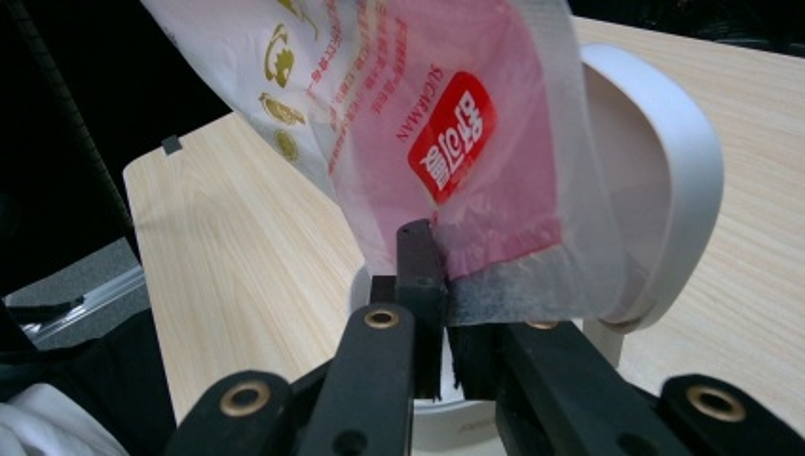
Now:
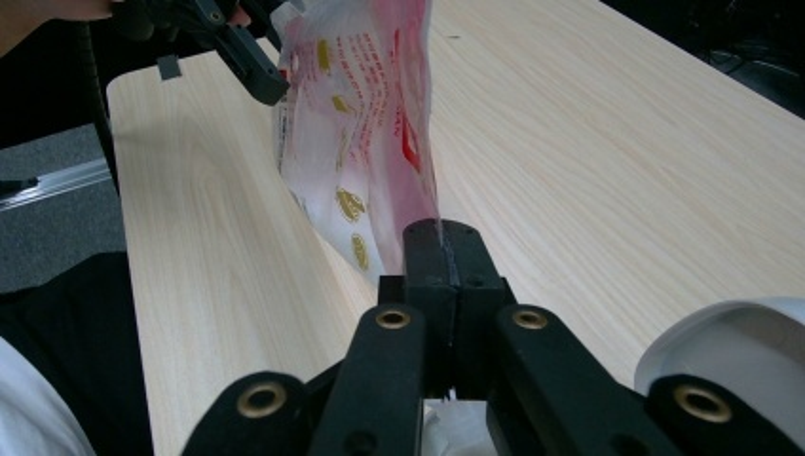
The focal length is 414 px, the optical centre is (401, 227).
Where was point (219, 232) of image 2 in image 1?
[223, 253]
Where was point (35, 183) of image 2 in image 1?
[82, 301]
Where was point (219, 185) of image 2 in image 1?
[220, 219]
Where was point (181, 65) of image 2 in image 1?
[181, 141]
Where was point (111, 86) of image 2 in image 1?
[126, 171]
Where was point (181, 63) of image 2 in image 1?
[181, 140]
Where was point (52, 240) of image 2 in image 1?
hidden
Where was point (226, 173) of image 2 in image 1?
[226, 209]
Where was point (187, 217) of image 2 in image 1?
[195, 249]
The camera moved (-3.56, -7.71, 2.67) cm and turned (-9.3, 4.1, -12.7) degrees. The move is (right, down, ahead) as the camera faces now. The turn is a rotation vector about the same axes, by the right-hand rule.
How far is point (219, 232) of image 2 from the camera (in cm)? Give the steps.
Match in image 1: (223, 253)
Lens distortion: small
Corrected for the turn = (223, 253) rotated by (9.3, -4.1, 12.7) degrees = (191, 141)
Disparity in y = 141 - 232 = -91 px
Pixels from centre = 141 - 227 = -86 px
Depth = (focal length · move down - pixels from centre · move ahead) / disparity = (414 · (-7.71) - (-86) · 2.67) / (-91) = (-3191.94 - (-229.62)) / (-91) = -2962.32 / (-91) = 32.6 cm
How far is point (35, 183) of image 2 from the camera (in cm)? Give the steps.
Match in image 1: (82, 301)
Lens distortion: small
Corrected for the turn = (82, 301) rotated by (9.3, -4.1, 12.7) degrees = (31, 157)
Disparity in y = 157 - 183 = -26 px
Pixels from centre = 157 - 227 = -70 px
Depth = (focal length · move down - pixels from centre · move ahead) / disparity = (414 · (-7.71) - (-70) · 2.67) / (-26) = (-3191.94 - (-186.9)) / (-26) = -3005.04 / (-26) = 115.6 cm
